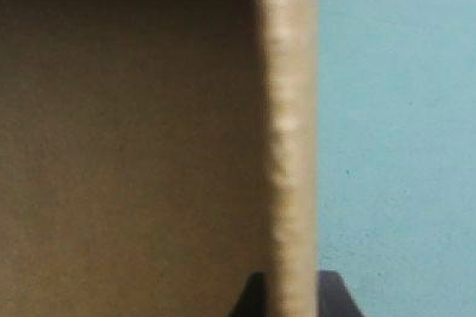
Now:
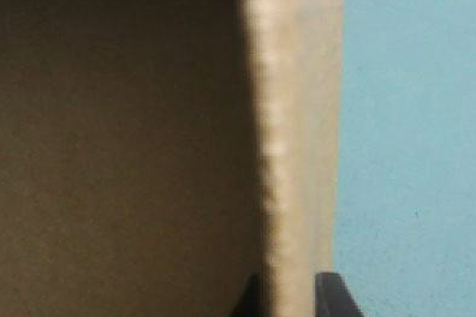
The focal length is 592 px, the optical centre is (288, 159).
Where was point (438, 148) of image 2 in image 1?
[353, 115]
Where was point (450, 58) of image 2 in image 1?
[355, 41]
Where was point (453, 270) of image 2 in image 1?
[377, 210]
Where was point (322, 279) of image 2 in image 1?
on the gripper
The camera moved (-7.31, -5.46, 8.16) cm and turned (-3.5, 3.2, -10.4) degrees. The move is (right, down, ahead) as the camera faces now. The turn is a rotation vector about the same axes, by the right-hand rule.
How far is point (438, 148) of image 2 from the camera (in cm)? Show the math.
Same point in image 1: (353, 115)
Lens distortion: small
Without the rotation = (353, 115) rotated by (3.5, -3.2, 10.4) degrees = (330, 88)
Parallax in x = 330 - 438 = -108 px
Pixels from centre = 330 - 288 = 42 px
Depth = (focal length · move right - pixels from centre · move ahead) / parallax = (592 · (-7.31) - 42 · 8.16) / (-108) = (-4327.52 - 342.72) / (-108) = -4670.24 / (-108) = 43.2 cm
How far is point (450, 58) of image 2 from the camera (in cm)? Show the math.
Same point in image 1: (355, 41)
Lens distortion: small
Without the rotation = (355, 41) rotated by (3.5, -3.2, 10.4) degrees = (346, 15)
Parallax in x = 346 - 450 = -104 px
Pixels from centre = 346 - 288 = 58 px
Depth = (focal length · move right - pixels from centre · move ahead) / parallax = (592 · (-7.31) - 58 · 8.16) / (-104) = (-4327.52 - 473.28) / (-104) = -4800.8 / (-104) = 46.2 cm
